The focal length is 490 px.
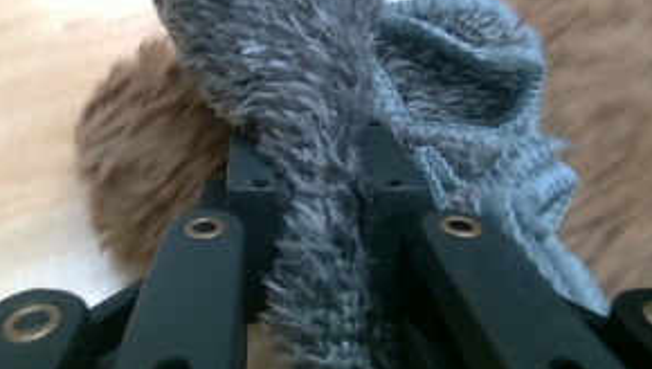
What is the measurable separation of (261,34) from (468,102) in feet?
0.301

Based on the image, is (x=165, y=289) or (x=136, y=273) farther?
(x=136, y=273)

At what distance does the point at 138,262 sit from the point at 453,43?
0.131 m

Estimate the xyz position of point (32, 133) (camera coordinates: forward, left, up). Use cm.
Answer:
(18.2, 11.7, 2.0)

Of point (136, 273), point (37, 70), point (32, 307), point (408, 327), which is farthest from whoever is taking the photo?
point (37, 70)

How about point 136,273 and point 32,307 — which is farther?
point 136,273

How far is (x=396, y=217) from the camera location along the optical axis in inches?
3.47

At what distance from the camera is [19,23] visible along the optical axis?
202 mm

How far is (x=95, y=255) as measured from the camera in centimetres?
16.9

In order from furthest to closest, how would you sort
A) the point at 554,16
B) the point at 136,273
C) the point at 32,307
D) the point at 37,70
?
the point at 554,16 → the point at 37,70 → the point at 136,273 → the point at 32,307

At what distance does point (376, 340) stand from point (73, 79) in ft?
0.577

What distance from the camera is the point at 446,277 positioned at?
0.070 metres

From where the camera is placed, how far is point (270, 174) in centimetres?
9.0

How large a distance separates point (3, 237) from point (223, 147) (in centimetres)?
9.4

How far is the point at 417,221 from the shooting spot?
0.269ft

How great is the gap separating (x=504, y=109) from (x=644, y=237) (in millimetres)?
95

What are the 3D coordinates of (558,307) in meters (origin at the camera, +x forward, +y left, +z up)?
(0.063, -0.028, -0.015)

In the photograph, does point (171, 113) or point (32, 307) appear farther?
point (171, 113)

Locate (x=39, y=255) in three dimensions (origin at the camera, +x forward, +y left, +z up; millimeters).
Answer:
(164, 101, -25)

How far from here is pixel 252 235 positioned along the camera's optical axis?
87 mm

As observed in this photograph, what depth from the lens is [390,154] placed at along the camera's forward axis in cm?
9.8

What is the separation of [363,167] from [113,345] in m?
0.053

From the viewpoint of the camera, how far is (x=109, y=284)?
16.6 cm
